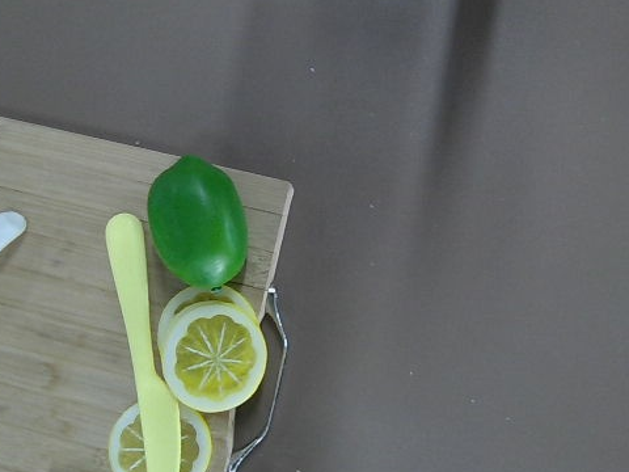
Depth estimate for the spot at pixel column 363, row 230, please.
366 mm or so.

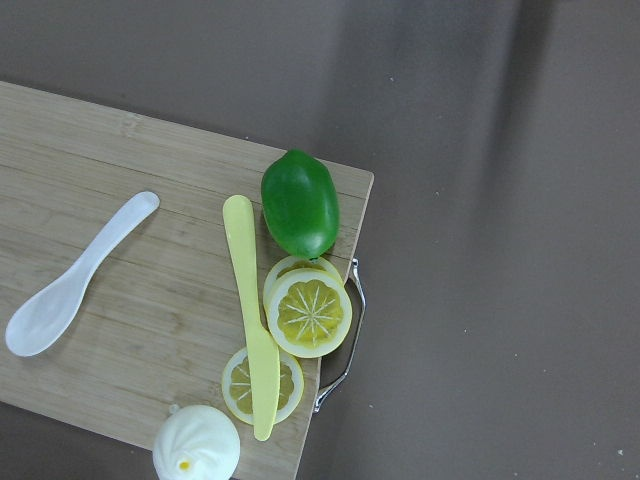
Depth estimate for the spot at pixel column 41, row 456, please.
359 mm or so.

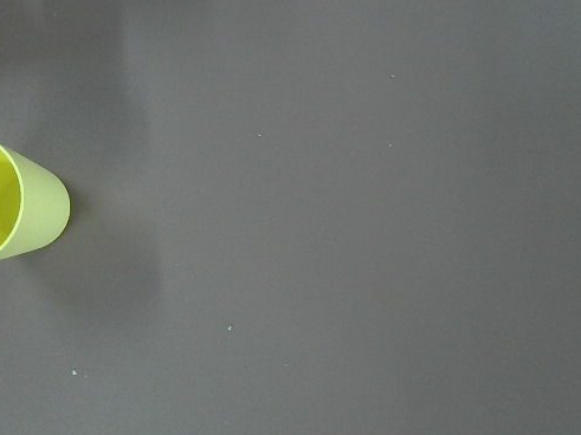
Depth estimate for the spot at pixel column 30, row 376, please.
374 mm or so.

